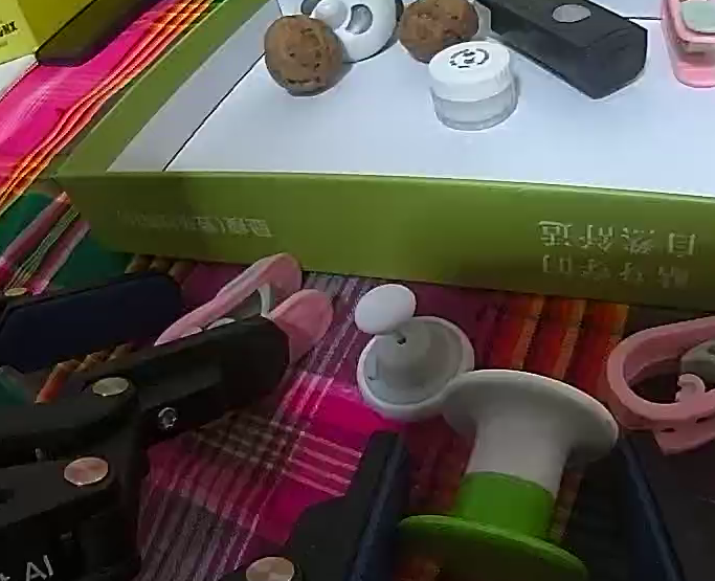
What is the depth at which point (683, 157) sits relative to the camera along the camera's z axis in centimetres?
16.6

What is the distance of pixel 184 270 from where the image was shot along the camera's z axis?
200 mm

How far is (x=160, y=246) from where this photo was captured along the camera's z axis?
7.84 inches

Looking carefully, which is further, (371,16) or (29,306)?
(371,16)

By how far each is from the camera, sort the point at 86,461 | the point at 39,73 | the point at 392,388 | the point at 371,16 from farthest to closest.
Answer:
1. the point at 39,73
2. the point at 371,16
3. the point at 392,388
4. the point at 86,461

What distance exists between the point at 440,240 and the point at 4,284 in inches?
7.34

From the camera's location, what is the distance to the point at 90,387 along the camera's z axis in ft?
0.367

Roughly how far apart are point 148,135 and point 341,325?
0.378 feet

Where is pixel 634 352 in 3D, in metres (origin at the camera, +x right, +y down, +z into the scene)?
(0.054, 0.012, 0.117)

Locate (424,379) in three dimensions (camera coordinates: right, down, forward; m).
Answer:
(0.014, 0.018, 0.131)

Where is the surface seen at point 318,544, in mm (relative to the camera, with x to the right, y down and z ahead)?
(-7, 36, 88)

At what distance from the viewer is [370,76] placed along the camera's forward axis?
0.784 ft

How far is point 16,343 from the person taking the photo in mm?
149

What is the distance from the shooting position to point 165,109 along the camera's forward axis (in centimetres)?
23.2

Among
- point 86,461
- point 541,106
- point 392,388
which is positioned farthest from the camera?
point 541,106

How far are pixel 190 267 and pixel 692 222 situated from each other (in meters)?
0.147

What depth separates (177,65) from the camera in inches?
9.20

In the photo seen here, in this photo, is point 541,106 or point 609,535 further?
point 541,106

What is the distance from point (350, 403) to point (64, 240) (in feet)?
0.498

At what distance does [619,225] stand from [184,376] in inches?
3.71

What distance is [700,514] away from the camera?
0.262ft

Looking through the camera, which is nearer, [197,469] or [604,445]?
[604,445]

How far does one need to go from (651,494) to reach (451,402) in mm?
39
